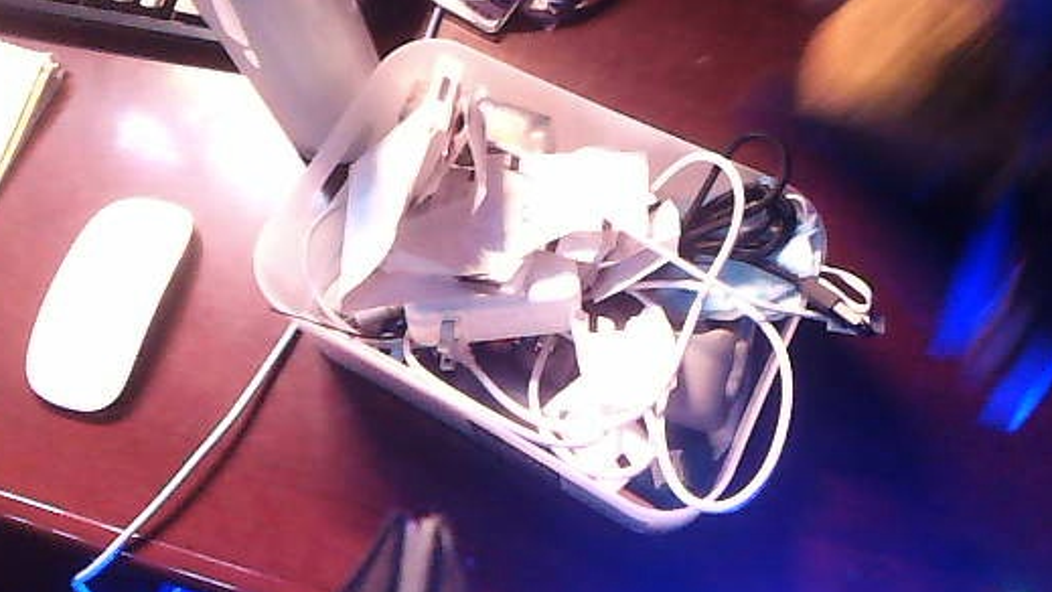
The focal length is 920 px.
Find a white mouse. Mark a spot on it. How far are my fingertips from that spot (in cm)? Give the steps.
Where the fingertips would meet: pixel (417, 531), depth: about 9.5 cm
White mouse: pixel (100, 303), depth: about 48.3 cm
Ahead = object depth - fingertip depth = 48.3 - 9.5 = 38.8 cm
Right of the fingertips: about -20.4 cm
Down from the fingertips: about 3.5 cm
Total distance = sqrt(ahead^2 + right^2 + down^2) = sqrt(38.8^2 + (-20.4)^2 + 3.5^2) = 44.0 cm
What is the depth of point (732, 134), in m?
0.504
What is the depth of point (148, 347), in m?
0.483
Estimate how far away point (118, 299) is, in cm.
48.3
